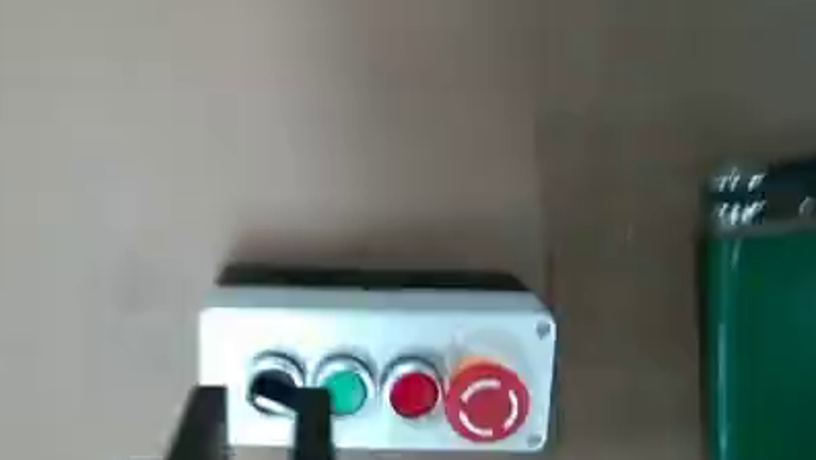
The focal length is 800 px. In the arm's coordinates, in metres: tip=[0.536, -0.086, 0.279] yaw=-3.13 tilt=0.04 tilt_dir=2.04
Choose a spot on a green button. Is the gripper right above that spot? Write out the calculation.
Green button: at (347, 386)
Spot straight below the gripper: (291, 181)
Offset right in the image ≈ 0.027 m
Offset up in the image ≈ -0.085 m
Image right, in the arm's axes = (cos(yaw), sin(yaw)) = (cos(-3.13), sin(-3.13)) = (-1.000, -0.012)
Image up, in the arm's axes = (-sin(yaw), cos(yaw)) = (0.012, -1.000)
Move = offset right × image right + offset up × image up = 0.027 × (-1.000, -0.012) + (-0.085) × (0.012, -1.000) = (-0.028, 0.085) m
New position = tip + move = (0.536, -0.086) + (-0.028, 0.085) = (0.508, -0.001) m
Length of the move = √((-0.028)² + 0.085²) = 0.089 m
Lined up (within 0.02 m)? 0.089 ≥ 0.02, so no
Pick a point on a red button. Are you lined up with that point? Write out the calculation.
Red button: at (489, 401)
Spot straight below the gripper: (291, 181)
Offset right in the image ≈ 0.092 m
Offset up in the image ≈ -0.089 m
Image right, in the arm's axes = (cos(yaw), sin(yaw)) = (cos(-3.13), sin(-3.13)) = (-1.000, -0.012)
Image up, in the arm's axes = (-sin(yaw), cos(yaw)) = (0.012, -1.000)
Move = offset right × image right + offset up × image up = 0.092 × (-1.000, -0.012) + (-0.089) × (0.012, -1.000) = (-0.093, 0.088) m
New position = tip + move = (0.536, -0.086) + (-0.093, 0.088) = (0.443, 0.002) m
Length of the move = √((-0.093)² + 0.088²) = 0.128 m
Lined up (within 0.02 m)? 0.128 ≥ 0.02, so no
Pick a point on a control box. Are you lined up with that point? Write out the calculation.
Control box: at (429, 359)
Spot straight below the gripper: (291, 181)
Offset right in the image ≈ 0.067 m
Offset up in the image ≈ -0.075 m
Image right, in the arm's axes = (cos(yaw), sin(yaw)) = (cos(-3.13), sin(-3.13)) = (-1.000, -0.012)
Image up, in the arm's axes = (-sin(yaw), cos(yaw)) = (0.012, -1.000)
Move = offset right × image right + offset up × image up = 0.067 × (-1.000, -0.012) + (-0.075) × (0.012, -1.000) = (-0.068, 0.074) m
New position = tip + move = (0.536, -0.086) + (-0.068, 0.074) = (0.468, -0.012) m
Length of the move = √((-0.068)² + 0.074²) = 0.100 m
Lined up (within 0.02 m)? 0.100 ≥ 0.02, so no
